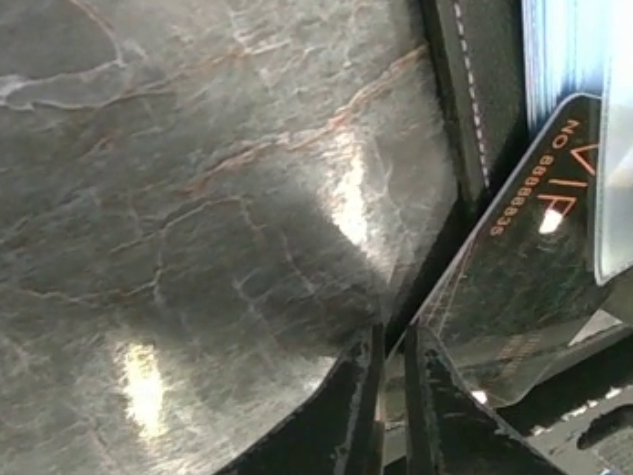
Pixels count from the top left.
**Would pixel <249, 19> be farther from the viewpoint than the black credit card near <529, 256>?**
nope

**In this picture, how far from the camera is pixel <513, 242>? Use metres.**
0.140 m

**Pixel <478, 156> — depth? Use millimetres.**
124 mm

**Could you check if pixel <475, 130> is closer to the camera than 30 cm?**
yep

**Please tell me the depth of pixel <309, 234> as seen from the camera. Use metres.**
0.123 m

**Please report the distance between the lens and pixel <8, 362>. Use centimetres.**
10.9 cm

